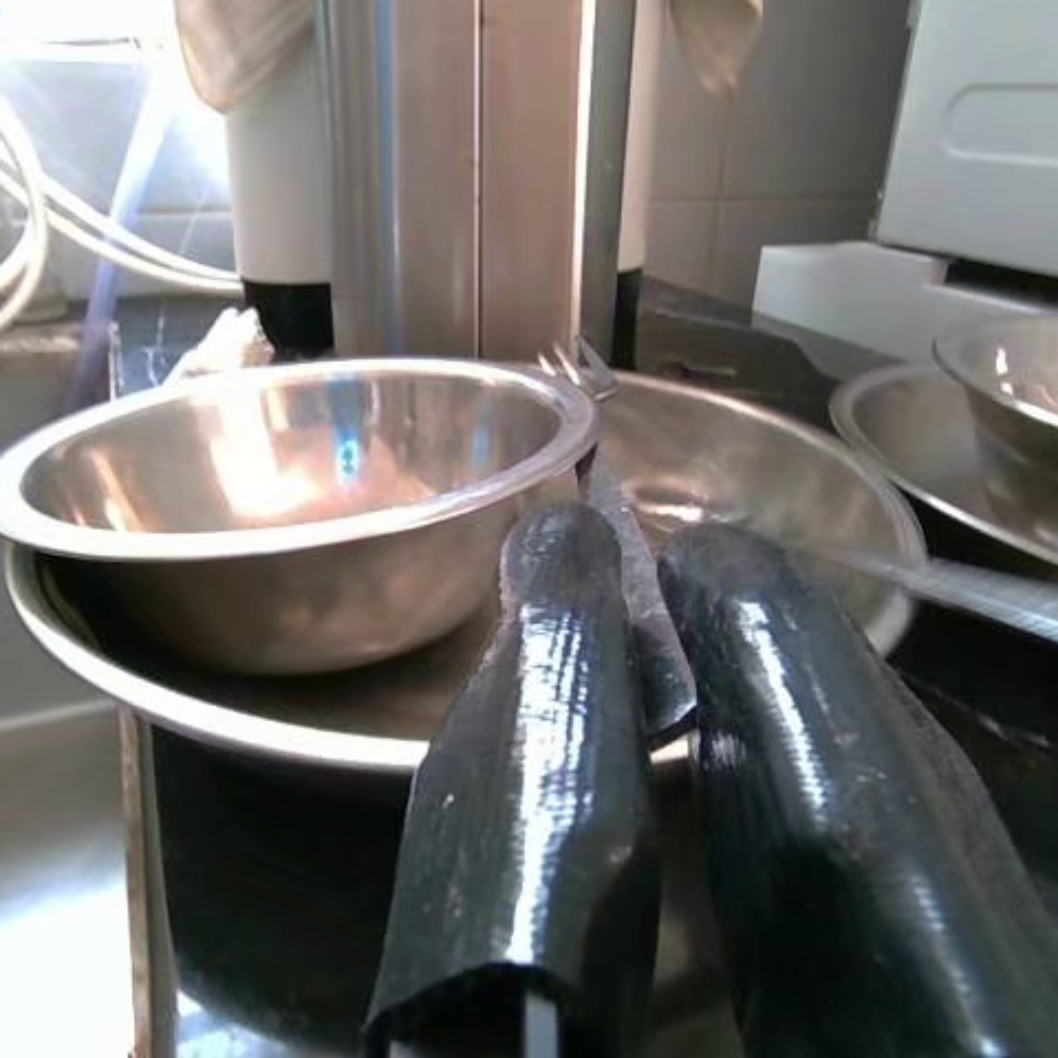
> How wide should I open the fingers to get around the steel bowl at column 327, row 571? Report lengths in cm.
9.0 cm
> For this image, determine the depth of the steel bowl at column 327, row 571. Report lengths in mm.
152 mm
